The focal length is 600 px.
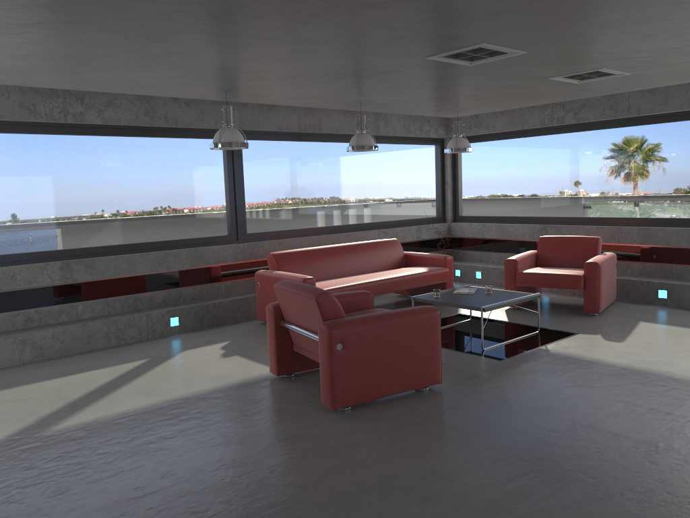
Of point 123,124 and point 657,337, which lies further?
point 123,124

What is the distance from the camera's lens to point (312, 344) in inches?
190

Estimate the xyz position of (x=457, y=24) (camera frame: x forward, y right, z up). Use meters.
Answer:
(3.81, 0.72, 1.49)

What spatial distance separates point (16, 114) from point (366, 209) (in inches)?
201

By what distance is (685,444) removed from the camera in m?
3.65

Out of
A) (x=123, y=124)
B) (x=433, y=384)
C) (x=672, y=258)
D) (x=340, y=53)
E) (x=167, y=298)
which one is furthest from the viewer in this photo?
(x=672, y=258)

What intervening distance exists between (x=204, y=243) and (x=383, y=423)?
4.33 metres

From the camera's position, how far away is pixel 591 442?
3739 mm

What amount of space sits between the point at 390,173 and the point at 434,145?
47.9 inches

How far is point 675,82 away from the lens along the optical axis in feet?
21.3

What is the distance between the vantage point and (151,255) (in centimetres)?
718

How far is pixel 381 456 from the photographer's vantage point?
3.65m

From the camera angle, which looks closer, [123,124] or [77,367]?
[77,367]

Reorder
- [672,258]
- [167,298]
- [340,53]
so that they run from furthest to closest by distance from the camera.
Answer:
1. [672,258]
2. [167,298]
3. [340,53]

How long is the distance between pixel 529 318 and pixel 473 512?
4.53 m

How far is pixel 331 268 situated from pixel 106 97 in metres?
3.36

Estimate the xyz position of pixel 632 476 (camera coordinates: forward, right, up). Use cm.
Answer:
(329, 158, -120)

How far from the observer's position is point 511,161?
9.79 metres

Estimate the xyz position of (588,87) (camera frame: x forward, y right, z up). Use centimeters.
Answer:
(658, 268, 189)

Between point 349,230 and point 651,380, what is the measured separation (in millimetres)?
5250

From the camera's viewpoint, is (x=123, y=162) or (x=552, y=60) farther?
(x=123, y=162)

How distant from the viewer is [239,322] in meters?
7.59

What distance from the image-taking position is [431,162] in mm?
10499
